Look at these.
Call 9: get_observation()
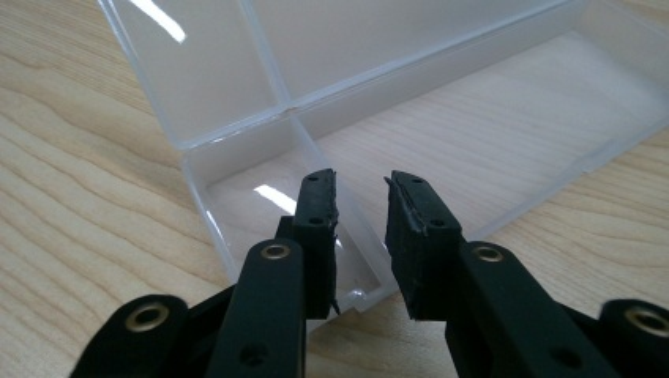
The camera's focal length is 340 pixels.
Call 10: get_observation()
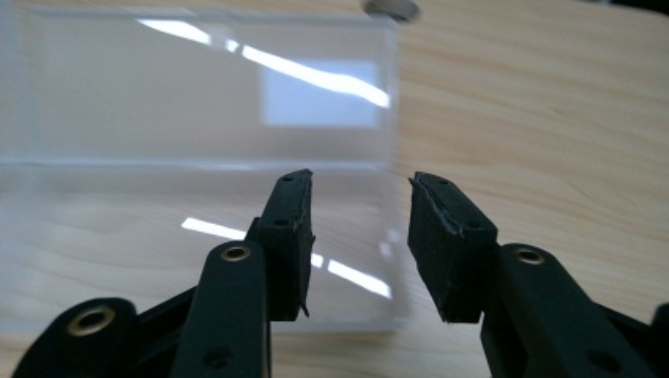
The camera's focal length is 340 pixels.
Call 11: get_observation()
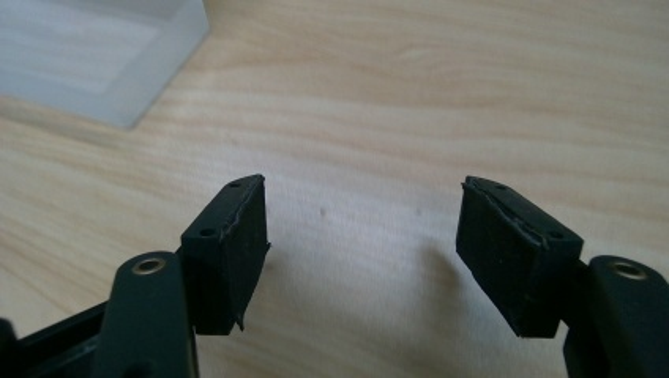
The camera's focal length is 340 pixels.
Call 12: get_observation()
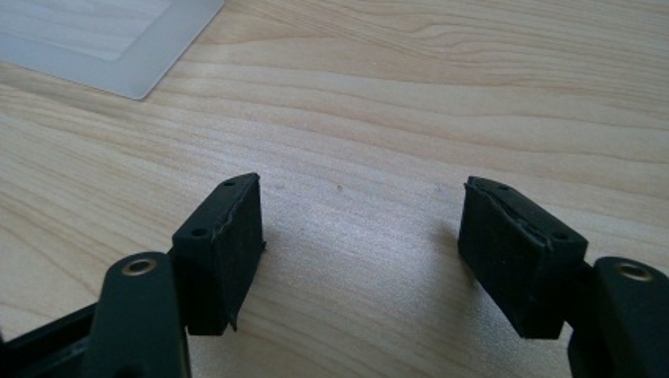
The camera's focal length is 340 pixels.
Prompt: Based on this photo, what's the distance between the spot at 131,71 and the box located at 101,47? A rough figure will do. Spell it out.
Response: twenty-two millimetres

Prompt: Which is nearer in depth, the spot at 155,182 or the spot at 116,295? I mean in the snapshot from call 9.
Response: the spot at 116,295

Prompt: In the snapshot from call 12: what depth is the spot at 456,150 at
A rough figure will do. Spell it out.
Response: one hundred twenty-five millimetres

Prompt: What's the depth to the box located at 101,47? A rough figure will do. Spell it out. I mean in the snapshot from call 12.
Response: one hundred forty-nine millimetres

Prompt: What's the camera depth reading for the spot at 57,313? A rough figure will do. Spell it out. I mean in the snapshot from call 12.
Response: ninety-seven millimetres

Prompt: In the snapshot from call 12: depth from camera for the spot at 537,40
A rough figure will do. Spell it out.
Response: one hundred fifty-five millimetres

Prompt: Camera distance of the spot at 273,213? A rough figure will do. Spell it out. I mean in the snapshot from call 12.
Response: one hundred thirteen millimetres

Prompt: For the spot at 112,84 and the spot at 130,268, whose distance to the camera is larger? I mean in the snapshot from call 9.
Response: the spot at 112,84

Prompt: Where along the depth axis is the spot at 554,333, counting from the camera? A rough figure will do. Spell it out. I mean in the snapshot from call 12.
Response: sixty-nine millimetres

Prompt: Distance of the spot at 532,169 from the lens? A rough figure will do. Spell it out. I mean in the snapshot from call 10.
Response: two hundred two millimetres

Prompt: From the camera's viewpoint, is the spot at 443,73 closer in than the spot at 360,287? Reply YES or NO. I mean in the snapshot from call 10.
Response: NO

